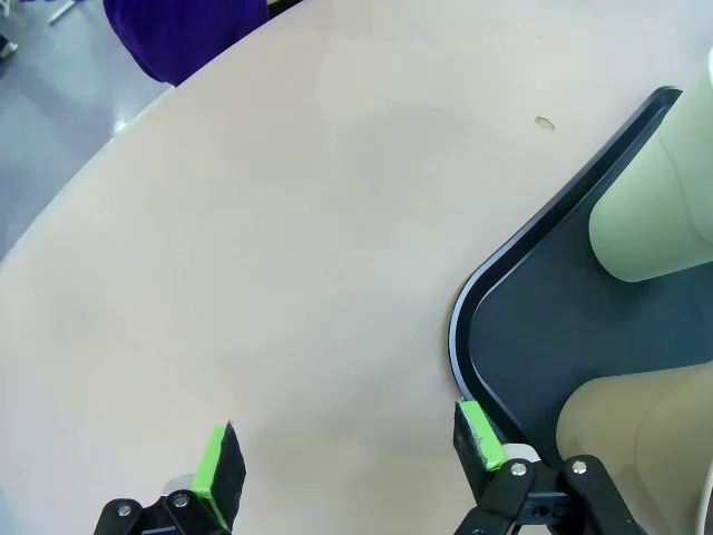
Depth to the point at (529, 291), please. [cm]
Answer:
The point at (529, 291) sits 22.9 cm from the camera.
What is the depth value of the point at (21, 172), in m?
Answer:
The camera sees the point at (21, 172) at a depth of 1.415 m.
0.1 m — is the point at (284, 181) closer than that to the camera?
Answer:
no
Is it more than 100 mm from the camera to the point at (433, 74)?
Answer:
yes
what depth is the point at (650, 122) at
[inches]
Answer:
The range from the camera to the point at (650, 122) is 9.8 in.
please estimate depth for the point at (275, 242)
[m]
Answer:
The distance between the lens and the point at (275, 242) is 0.255 m.
